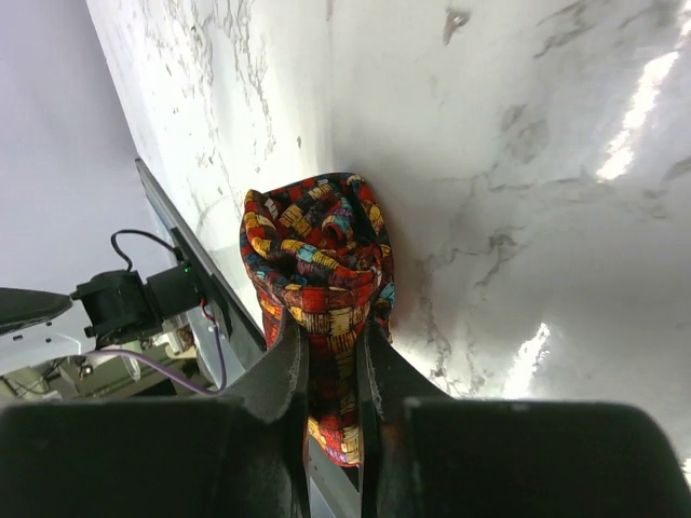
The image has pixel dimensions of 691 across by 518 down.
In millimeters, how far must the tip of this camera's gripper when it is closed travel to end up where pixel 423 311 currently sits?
35

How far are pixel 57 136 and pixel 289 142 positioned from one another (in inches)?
25.21

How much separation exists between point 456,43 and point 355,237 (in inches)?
2.73

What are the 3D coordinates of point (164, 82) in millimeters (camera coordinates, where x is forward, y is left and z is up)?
(362, 155, 154)

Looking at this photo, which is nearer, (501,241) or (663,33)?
(663,33)

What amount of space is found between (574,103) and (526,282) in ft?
0.155

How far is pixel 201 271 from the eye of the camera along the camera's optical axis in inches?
20.88

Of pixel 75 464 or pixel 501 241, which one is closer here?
pixel 75 464

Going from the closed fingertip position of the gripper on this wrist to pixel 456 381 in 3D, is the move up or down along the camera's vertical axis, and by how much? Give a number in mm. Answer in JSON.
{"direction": "down", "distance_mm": 25}

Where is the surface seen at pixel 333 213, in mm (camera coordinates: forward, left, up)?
(150, 4, 17)

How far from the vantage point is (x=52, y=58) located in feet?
1.967

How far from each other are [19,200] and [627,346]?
0.839m

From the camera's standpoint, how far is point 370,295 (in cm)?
11.8

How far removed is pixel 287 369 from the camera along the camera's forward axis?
91 mm

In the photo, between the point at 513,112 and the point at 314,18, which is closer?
the point at 513,112

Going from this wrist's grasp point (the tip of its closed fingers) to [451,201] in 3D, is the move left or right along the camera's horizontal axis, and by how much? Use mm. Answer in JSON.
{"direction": "right", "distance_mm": 34}

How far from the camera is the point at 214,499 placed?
2.9cm

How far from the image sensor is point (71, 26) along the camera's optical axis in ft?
1.937

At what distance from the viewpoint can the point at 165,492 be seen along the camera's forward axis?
0.098 ft

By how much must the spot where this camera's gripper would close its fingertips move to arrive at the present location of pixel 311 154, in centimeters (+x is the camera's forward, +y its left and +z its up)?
(3.9, 1.2, 6.8)

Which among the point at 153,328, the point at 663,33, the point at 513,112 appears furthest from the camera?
the point at 153,328

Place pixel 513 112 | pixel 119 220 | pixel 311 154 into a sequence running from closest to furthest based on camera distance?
pixel 513 112 → pixel 311 154 → pixel 119 220

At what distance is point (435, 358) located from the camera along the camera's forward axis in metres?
0.166

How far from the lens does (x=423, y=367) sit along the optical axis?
0.577 feet

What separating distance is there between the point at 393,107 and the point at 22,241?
0.812 m

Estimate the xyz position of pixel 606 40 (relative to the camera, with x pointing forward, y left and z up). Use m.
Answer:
(0.076, -0.048, 0.040)
